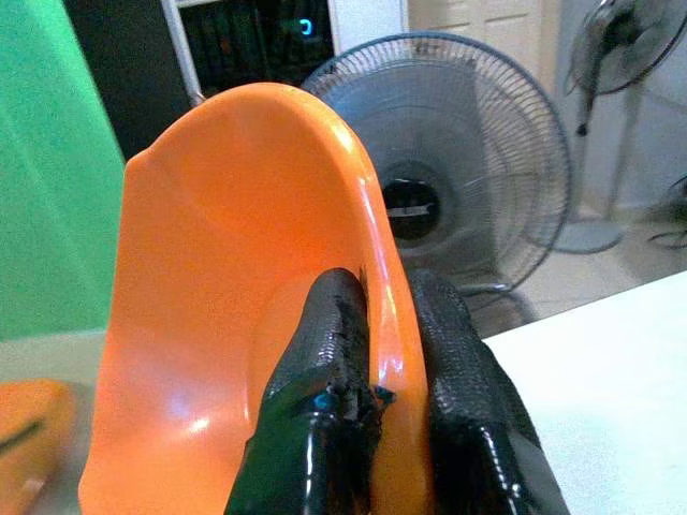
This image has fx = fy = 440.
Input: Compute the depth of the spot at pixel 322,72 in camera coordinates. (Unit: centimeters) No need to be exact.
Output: 61 centimeters
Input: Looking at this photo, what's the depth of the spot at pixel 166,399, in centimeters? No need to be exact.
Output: 19 centimeters
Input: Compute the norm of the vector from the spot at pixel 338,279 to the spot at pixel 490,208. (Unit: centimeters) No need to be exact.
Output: 62 centimeters
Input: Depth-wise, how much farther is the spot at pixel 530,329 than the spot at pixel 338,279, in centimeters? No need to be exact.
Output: 30 centimeters
